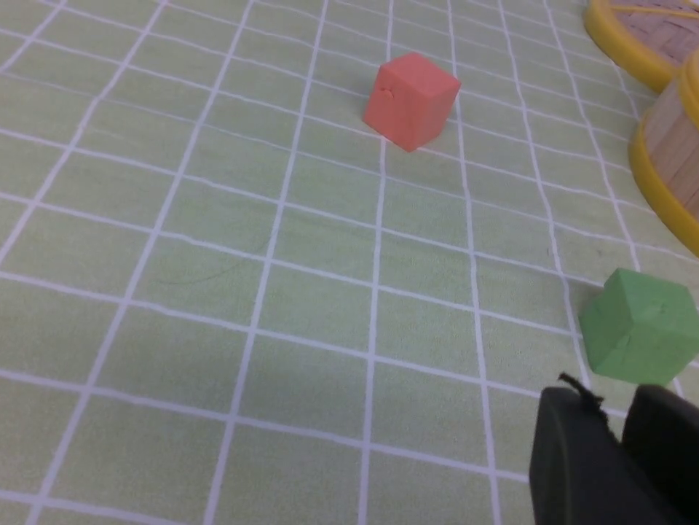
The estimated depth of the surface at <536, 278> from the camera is 32.6 cm.
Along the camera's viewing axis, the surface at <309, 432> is 23.2 cm out.
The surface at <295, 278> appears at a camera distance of 28.1 cm.
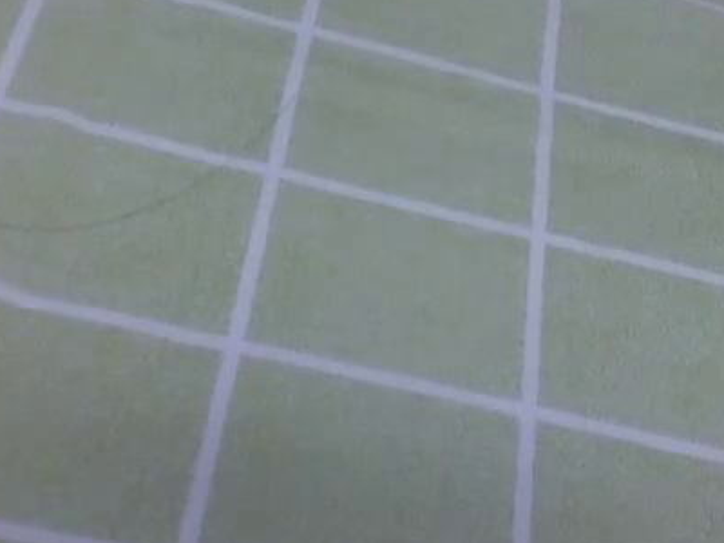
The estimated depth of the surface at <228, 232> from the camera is 27.4 cm.
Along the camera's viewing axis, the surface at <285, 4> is 31.5 cm out.
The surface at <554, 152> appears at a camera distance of 30.5 cm.
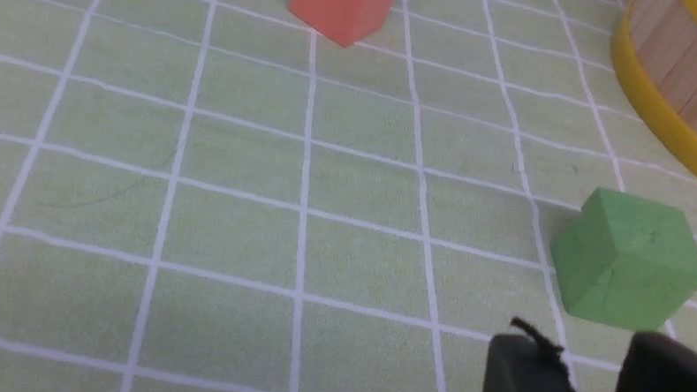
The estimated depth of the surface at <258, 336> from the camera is 24.6 cm.
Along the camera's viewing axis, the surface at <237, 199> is 28.2 cm out.
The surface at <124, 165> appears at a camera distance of 27.4 cm.
